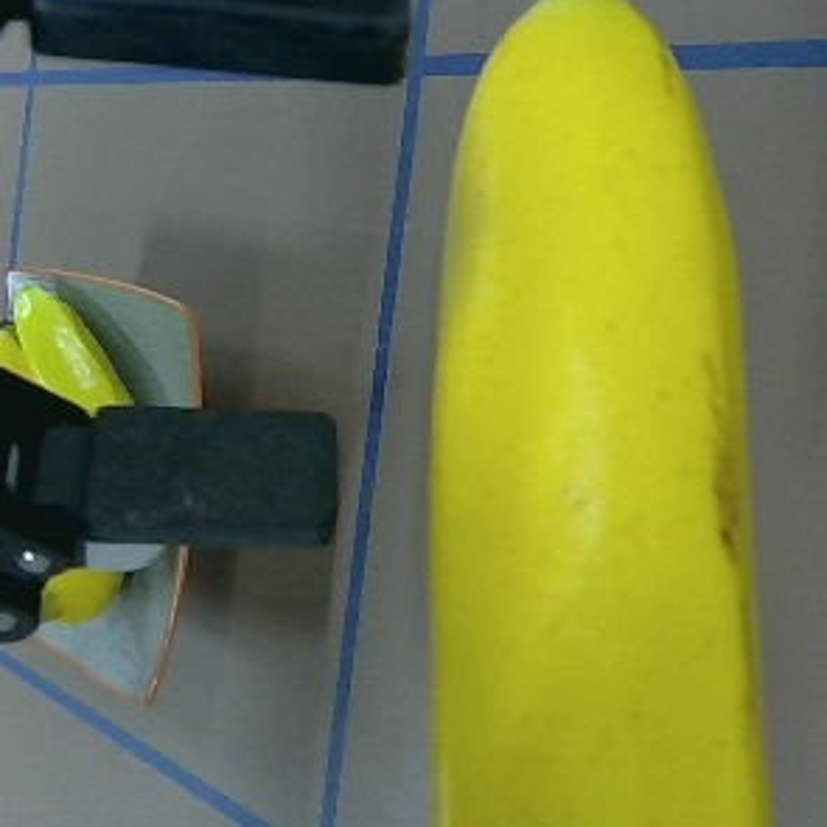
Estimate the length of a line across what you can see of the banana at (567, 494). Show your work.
True span ≈ 3.9 cm
Endpoints: (433, 497), (750, 492)
Apparent span = √((750 − 433)² + (497 − 492)²) = 317 px
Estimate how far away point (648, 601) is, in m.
0.14
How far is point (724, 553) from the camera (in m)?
0.15
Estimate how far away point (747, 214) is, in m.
0.49
